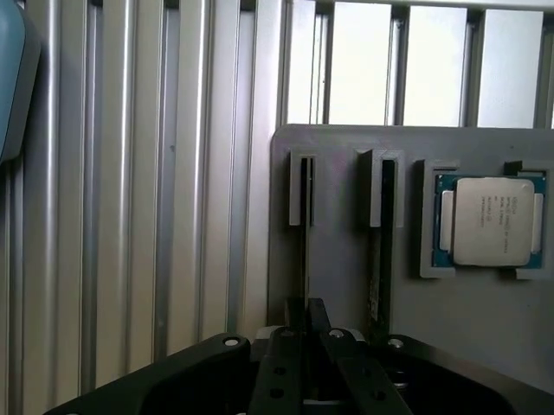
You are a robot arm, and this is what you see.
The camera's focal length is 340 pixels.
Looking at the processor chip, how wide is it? 1.5 inches
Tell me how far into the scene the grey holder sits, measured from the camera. 6.9 inches
